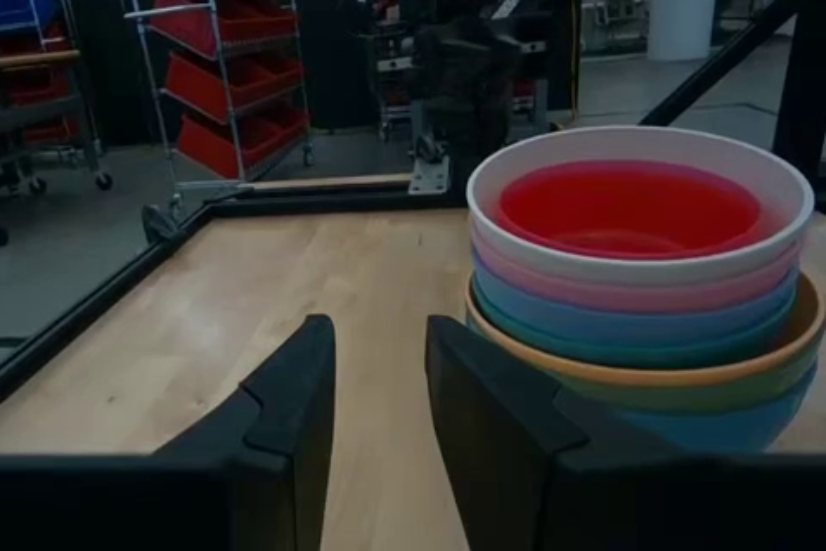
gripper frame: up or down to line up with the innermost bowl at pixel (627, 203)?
Down.
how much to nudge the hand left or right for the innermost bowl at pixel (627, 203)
Right: 16.5 centimetres.
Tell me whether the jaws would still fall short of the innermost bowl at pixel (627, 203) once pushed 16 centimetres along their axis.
Yes.
